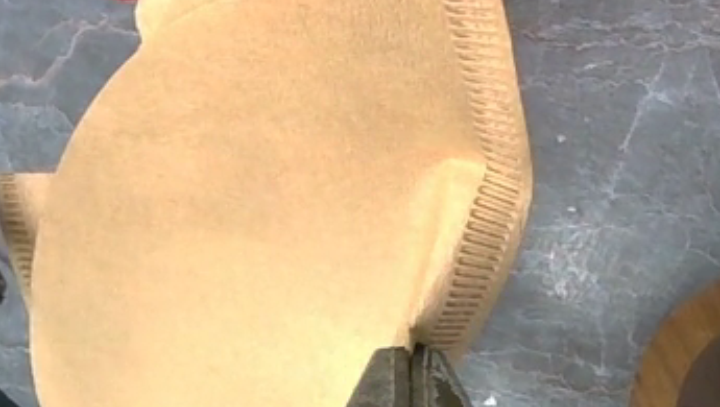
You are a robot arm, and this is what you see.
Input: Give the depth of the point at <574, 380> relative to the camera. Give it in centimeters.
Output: It's roughly 30.1 cm from the lens.
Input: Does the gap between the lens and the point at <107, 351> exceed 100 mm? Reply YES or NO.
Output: YES.
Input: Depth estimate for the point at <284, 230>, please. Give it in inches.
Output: Maybe 5.9 in.
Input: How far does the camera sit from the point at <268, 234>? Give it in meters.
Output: Somewhere near 0.150 m.
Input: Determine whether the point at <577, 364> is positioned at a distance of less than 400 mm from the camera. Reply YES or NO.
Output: YES.
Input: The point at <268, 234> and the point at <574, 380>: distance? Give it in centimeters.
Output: ~18.4 cm
